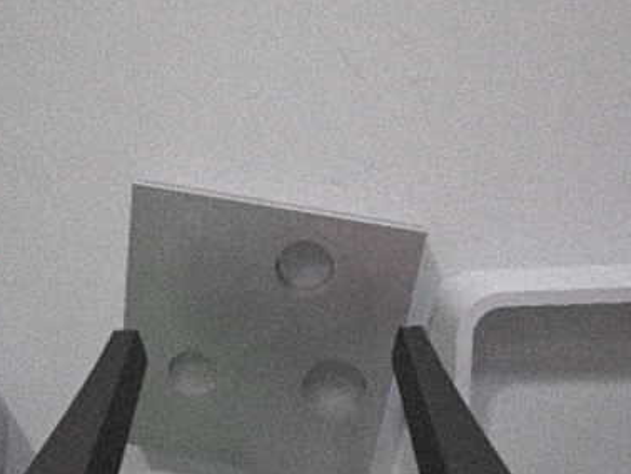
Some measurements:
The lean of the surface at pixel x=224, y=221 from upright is 90°.
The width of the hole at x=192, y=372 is 1.9 cm.
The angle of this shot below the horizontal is 80°.
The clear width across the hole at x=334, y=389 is 2.5 cm.
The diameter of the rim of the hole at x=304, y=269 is 2.1 cm.
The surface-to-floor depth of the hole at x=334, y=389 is 0.8 cm.
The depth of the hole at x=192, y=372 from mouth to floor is 0.4 cm.
